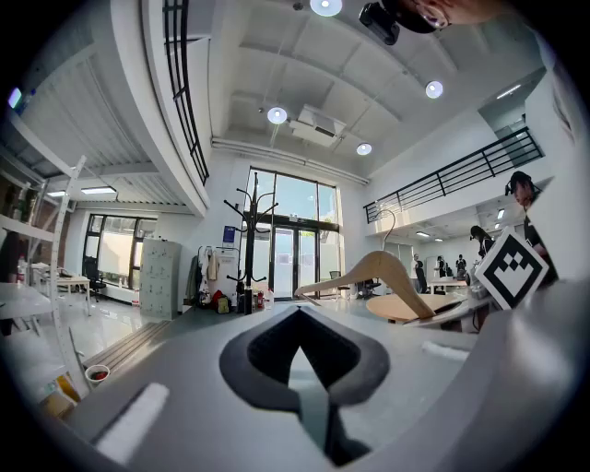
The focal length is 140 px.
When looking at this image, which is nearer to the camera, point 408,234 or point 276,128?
point 276,128

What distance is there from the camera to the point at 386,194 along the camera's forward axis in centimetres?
437.2

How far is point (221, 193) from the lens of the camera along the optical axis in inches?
140.16

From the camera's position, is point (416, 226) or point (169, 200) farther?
point (416, 226)

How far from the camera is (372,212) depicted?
489.5 centimetres

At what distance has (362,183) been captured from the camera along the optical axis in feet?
17.43

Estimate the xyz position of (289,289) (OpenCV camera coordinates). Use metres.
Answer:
(-0.198, 1.603, 4.054)

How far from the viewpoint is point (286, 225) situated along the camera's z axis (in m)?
4.36

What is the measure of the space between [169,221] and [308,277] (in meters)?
4.33

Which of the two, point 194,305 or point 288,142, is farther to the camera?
point 288,142

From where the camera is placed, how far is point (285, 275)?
4.09 meters

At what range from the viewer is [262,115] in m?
3.49

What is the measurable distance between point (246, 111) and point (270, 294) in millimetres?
5399

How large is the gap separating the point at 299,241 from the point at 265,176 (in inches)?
97.37

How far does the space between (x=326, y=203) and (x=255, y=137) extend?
3.44 m

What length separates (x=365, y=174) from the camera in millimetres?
5137

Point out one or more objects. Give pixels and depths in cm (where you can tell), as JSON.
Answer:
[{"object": "coat rack", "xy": [251, 241], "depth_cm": 84.9}, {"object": "hanger", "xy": [375, 273]}]

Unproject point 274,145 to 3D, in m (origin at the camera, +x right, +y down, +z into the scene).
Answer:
(-0.735, -3.023, 4.102)
